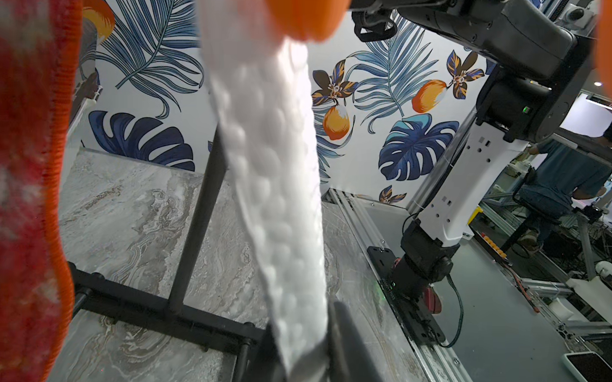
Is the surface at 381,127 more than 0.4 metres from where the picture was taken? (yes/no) yes
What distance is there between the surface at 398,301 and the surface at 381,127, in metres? My estimate is 0.390 metres.
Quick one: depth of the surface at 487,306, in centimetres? I'd say 69.3 centimetres.
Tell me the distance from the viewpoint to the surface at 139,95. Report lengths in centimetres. 54.9 centimetres.
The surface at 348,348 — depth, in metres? Somewhere near 0.074 metres.
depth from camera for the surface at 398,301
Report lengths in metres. It's roughly 0.554 metres from the lens.
